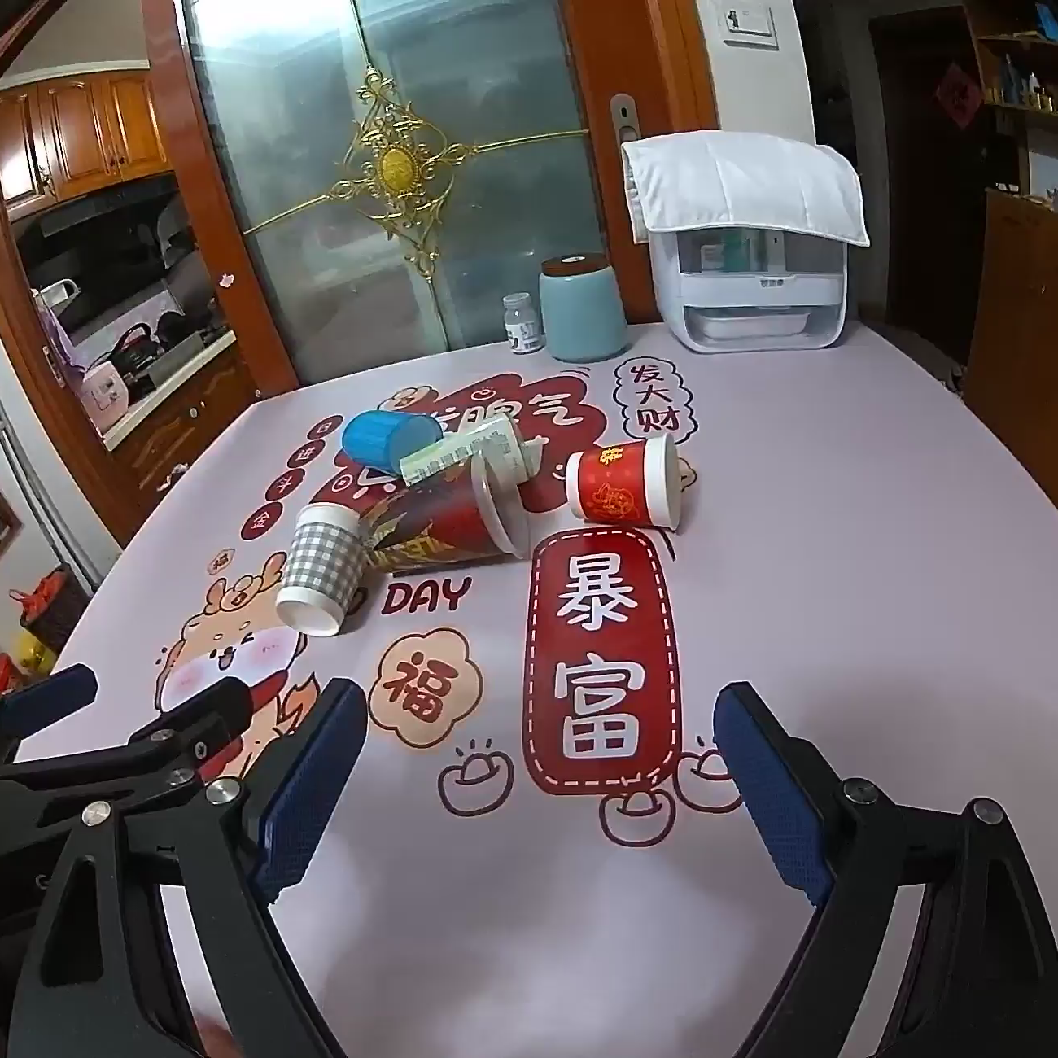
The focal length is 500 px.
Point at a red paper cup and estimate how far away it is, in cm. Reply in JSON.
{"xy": [619, 483], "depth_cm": 35.3}
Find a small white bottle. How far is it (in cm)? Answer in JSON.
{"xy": [524, 328], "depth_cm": 66.8}
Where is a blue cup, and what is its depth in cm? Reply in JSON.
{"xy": [375, 439], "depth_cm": 47.2}
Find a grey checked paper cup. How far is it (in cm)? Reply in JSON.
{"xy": [325, 556], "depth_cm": 34.7}
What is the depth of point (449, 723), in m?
0.294
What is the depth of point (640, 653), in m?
0.307
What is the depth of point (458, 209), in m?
0.640
